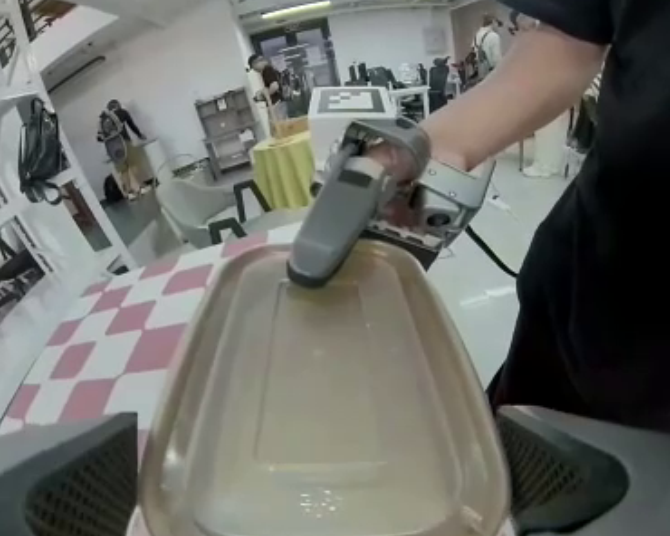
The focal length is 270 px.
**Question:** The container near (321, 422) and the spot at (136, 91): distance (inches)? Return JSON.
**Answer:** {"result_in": 224.8}

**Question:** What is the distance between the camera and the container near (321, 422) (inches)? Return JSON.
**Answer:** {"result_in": 3.7}

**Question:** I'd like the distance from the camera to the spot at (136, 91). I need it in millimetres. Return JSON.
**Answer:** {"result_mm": 3547}

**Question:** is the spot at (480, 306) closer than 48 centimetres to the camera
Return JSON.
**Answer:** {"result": false}

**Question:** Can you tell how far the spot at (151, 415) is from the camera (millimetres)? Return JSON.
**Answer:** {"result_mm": 216}

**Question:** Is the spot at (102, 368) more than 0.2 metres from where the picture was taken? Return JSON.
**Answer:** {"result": true}

